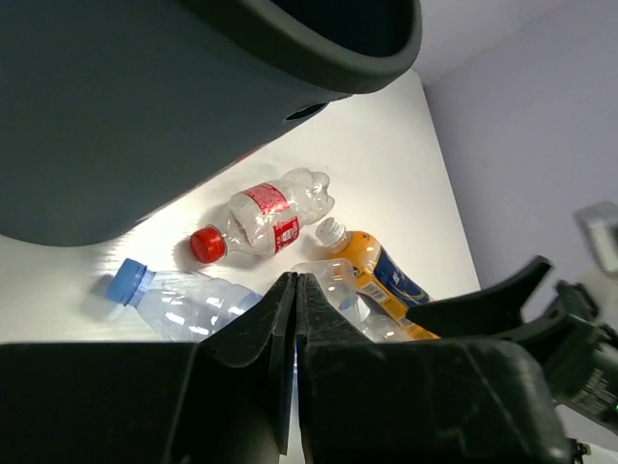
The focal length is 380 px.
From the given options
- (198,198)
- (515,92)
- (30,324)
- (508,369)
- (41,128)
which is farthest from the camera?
(515,92)

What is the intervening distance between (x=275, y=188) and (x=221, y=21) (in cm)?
27.2

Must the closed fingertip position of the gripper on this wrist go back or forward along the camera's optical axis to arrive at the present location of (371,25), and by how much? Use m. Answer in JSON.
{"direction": "forward", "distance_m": 0.036}

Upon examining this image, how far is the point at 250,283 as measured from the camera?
36.7cm

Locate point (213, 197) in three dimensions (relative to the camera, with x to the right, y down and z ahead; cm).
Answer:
(-9.5, -3.9, 36.6)

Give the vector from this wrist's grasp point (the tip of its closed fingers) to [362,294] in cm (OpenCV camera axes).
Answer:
(6.7, 5.2, 30.6)

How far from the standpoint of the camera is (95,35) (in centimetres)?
9.3

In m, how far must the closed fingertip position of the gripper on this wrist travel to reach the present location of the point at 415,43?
0.109

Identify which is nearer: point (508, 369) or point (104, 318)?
point (508, 369)

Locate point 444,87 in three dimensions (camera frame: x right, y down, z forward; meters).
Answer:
(0.327, -0.369, 0.924)

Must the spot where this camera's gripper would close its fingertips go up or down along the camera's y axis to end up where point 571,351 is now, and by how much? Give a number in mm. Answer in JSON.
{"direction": "down", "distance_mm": 48}

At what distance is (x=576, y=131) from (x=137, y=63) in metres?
0.849

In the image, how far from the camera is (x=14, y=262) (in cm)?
23.9

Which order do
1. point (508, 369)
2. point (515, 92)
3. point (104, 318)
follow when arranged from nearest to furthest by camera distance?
point (508, 369) < point (104, 318) < point (515, 92)

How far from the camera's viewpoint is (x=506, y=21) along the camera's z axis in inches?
30.86

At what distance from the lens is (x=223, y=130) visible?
13.2 centimetres

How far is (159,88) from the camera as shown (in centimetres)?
10.7

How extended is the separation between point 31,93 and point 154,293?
199 millimetres

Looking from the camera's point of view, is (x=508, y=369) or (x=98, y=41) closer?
(x=508, y=369)

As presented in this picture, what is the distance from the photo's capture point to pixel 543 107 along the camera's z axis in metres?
0.764

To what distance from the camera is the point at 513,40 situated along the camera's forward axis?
0.815 metres

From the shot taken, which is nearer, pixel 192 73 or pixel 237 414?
pixel 237 414

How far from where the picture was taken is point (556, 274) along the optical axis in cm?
72.4

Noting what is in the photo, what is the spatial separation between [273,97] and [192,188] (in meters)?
0.102

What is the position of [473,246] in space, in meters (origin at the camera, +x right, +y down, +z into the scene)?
(0.361, 0.021, 0.839)

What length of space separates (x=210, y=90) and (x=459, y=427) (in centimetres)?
10.6

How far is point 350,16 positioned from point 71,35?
0.478ft
